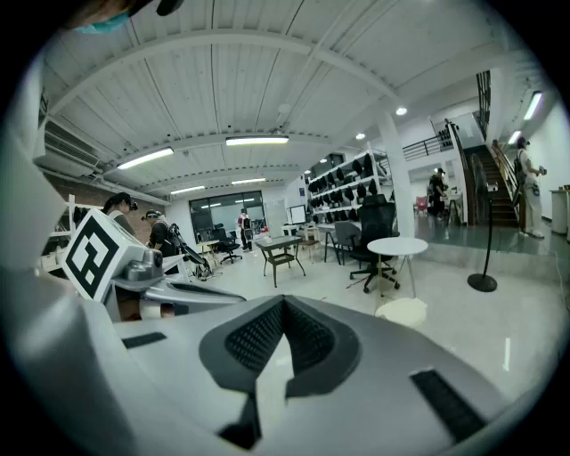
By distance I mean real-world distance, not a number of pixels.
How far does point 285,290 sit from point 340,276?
849 millimetres

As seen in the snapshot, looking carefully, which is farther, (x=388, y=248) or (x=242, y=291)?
(x=242, y=291)

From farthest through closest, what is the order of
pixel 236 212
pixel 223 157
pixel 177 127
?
pixel 236 212 → pixel 223 157 → pixel 177 127

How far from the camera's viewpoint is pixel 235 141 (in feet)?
6.37

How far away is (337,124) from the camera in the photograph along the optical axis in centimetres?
238.1

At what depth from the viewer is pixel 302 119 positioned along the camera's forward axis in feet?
7.19

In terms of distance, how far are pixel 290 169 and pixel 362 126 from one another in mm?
2707

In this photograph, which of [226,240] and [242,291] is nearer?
[242,291]

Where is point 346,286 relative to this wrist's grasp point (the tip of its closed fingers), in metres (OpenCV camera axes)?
(0.792, 0.683, 1.491)

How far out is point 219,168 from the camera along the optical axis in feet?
11.72

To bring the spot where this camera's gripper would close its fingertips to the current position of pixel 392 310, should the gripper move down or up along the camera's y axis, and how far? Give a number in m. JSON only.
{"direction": "down", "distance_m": 0.411}

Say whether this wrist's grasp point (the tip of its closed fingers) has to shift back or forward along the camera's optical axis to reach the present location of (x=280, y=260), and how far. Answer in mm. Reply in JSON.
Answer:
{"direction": "forward", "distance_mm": 1858}

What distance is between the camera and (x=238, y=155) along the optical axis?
10.251ft

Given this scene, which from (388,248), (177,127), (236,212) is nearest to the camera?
(388,248)

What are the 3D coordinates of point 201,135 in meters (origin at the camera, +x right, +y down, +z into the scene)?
(-1.627, -1.806, 1.995)

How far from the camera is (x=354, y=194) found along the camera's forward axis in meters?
2.38

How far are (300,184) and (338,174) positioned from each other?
2.73 m

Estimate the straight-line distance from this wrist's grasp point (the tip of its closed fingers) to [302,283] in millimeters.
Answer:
1944

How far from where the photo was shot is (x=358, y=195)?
2.09 meters

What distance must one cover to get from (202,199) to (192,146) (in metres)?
2.61

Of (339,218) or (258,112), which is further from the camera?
(339,218)

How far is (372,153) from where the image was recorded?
1707mm

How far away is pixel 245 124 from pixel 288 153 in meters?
1.73

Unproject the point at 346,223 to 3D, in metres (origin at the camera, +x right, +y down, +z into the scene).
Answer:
(0.879, -0.104, 1.867)

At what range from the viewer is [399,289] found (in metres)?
1.23

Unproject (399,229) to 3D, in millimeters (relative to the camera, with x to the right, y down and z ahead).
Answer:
(1919, -15, 1896)

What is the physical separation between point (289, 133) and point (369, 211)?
2366mm
